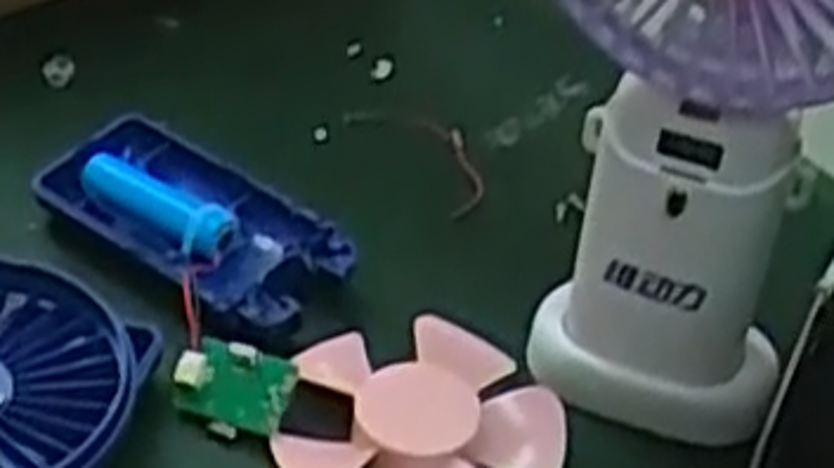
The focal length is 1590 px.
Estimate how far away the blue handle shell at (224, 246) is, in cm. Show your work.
Opposite edges: (60, 156), (299, 321)
Actual span: about 8.4 cm
Span in pixels = sqrt((299 - 60)^2 + (321 - 156)^2) = 290 px
Depth = focal length * actual span / span in pixels = 1590 * 8.4 / 290 = 46.1 cm
